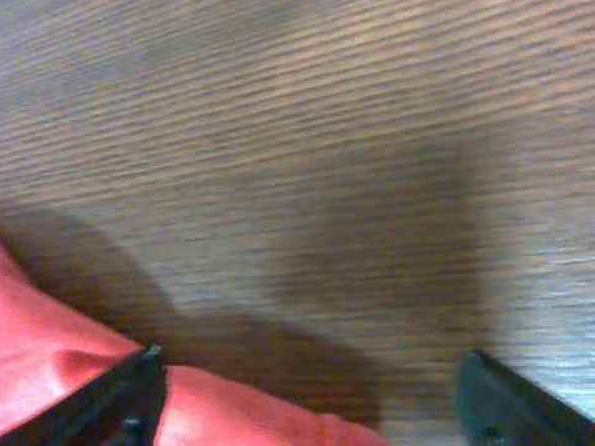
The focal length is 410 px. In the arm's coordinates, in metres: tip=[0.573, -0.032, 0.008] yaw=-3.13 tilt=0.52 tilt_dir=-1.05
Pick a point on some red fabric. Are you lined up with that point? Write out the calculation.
Red fabric: at (10, 350)
Spot straight below the gripper: (326, 348)
Error right in the image ≈ -0.096 m
Error up in the image ≈ -0.005 m
Image right, in the arm's axes = (cos(yaw), sin(yaw)) = (cos(-3.13), sin(-3.13)) = (-1.000, -0.012)
Image up, in the arm's axes = (-sin(yaw), cos(yaw)) = (0.012, -1.000)
Move = error right × image right + error up × image up = -0.096 × (-1.000, -0.012) + (-0.005) × (0.012, -1.000) = (0.096, 0.006) m
Goal = tip + move = (0.573, -0.032) + (0.096, 0.006) = (0.669, -0.026) m
Distance to move = √(0.096² + 0.006²) = 0.096 m
Lined up (within 0.02 m)? 0.096 ≥ 0.02, so no
